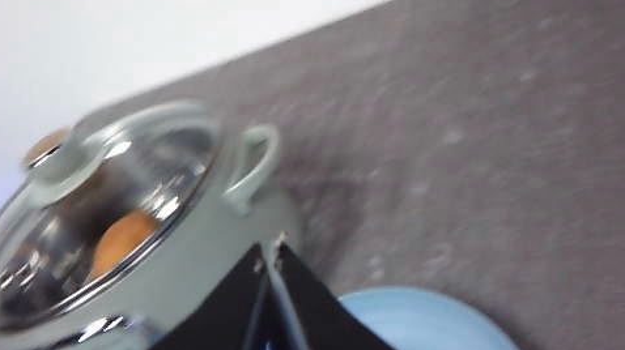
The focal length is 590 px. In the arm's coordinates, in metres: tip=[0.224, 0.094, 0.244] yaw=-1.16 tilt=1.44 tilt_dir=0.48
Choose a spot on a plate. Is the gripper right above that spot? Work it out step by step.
Plate: pixel (429, 334)
Where the gripper would land: below the picture
Error right in the picture ≈ 0.003 m
Error up in the picture ≈ 0.155 m
Picture right, in the arm's axes = (cos(yaw), sin(yaw)) = (cos(-1.16), sin(-1.16)) = (0.399, -0.917)
Picture up, in the arm's axes = (-sin(yaw), cos(yaw)) = (0.917, 0.399)
Move = error right × picture right + error up × picture up = 0.003 × (0.399, -0.917) + 0.155 × (0.917, 0.399) = (0.143, 0.059) m
Goal = tip + move = (0.224, 0.094) + (0.143, 0.059) = (0.367, 0.153) m
Distance to move = √(0.143² + 0.059²) = 0.155 m
Lined up (within 0.02 m)? 0.155 ≥ 0.02, so no
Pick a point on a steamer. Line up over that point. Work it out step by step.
Steamer: pixel (187, 251)
Where the gripper would land: below the picture
Error right in the picture ≈ -0.114 m
Error up in the picture ≈ 0.187 m
Picture right, in the arm's axes = (cos(yaw), sin(yaw)) = (cos(-1.16), sin(-1.16)) = (0.399, -0.917)
Picture up, in the arm's axes = (-sin(yaw), cos(yaw)) = (0.917, 0.399)
Move = error right × picture right + error up × picture up = -0.114 × (0.399, -0.917) + 0.187 × (0.917, 0.399) = (0.126, 0.179) m
Goal = tip + move = (0.224, 0.094) + (0.126, 0.179) = (0.350, 0.273) m
Distance to move = √(0.126² + 0.179²) = 0.219 m
Lined up already (within 0.02 m)? 0.219 ≥ 0.02, so no
